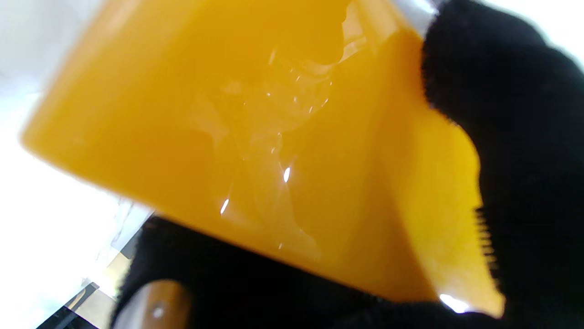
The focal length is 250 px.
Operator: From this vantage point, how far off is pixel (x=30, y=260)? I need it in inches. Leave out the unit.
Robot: 10.6
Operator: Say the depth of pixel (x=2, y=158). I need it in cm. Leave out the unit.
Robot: 14.0
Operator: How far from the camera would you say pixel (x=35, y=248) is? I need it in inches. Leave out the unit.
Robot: 10.1
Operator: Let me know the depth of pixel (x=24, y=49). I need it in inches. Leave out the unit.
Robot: 4.2
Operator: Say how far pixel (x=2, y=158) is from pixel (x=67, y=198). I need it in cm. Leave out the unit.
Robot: 11.2
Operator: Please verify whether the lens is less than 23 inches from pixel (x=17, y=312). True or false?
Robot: True.
